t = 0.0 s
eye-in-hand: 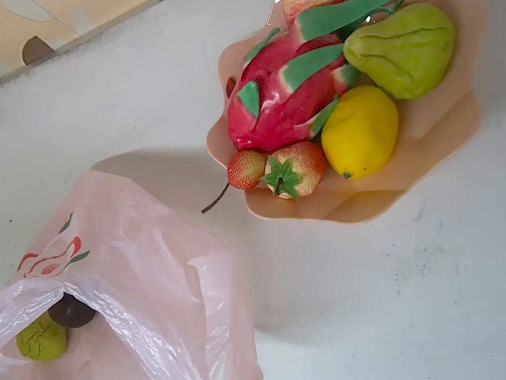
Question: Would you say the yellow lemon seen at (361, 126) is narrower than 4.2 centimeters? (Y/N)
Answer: N

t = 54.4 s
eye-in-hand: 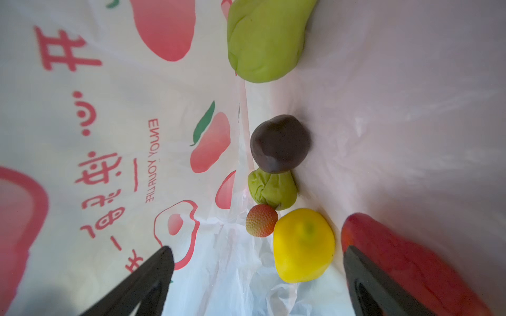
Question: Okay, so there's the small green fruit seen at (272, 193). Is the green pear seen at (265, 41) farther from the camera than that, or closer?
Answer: Closer

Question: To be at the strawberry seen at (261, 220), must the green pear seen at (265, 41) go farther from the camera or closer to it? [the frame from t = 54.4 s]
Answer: Farther

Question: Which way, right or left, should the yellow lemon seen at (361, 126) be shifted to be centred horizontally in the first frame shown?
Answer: Left

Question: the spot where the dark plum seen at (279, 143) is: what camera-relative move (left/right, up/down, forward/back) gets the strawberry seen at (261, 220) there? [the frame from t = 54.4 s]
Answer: Right by 1.6 centimeters, up by 8.4 centimeters, back by 4.3 centimeters

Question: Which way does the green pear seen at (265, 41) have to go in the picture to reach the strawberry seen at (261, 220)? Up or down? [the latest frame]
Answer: Down

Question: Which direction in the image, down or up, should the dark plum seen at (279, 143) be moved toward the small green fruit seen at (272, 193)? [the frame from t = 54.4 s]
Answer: Down

